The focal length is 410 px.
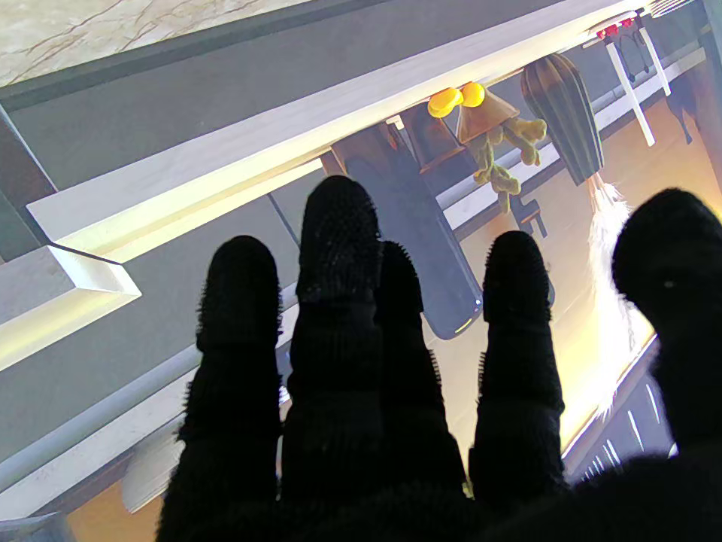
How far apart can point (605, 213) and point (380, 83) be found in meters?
0.412

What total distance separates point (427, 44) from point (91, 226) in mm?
400

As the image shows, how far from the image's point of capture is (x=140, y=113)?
0.364m

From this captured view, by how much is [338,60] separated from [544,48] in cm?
33.2

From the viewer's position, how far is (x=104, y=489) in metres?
0.347

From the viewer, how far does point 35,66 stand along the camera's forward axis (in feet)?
1.041

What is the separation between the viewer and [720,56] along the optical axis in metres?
0.768

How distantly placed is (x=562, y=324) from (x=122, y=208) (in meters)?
0.549

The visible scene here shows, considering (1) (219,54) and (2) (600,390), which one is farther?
(2) (600,390)

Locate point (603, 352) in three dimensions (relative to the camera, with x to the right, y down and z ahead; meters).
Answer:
(0.381, 0.128, 0.610)

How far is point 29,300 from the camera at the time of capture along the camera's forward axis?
1.085 feet

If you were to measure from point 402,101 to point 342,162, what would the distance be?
109mm

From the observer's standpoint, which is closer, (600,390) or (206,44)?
(206,44)

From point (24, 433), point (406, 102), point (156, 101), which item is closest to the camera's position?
point (24, 433)

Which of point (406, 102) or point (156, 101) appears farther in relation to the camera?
point (406, 102)

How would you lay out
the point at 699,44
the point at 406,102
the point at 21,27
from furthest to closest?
the point at 699,44, the point at 406,102, the point at 21,27

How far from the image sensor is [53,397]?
335 millimetres

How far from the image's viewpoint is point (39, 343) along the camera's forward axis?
33.2cm

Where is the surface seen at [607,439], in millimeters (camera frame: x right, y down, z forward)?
(389, 266, 612)

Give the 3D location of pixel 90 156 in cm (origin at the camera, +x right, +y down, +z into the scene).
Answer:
(-21.7, -9.3, 35.1)

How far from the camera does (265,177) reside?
402 millimetres

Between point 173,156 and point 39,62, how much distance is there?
0.338ft

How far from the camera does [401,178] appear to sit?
46.1 centimetres
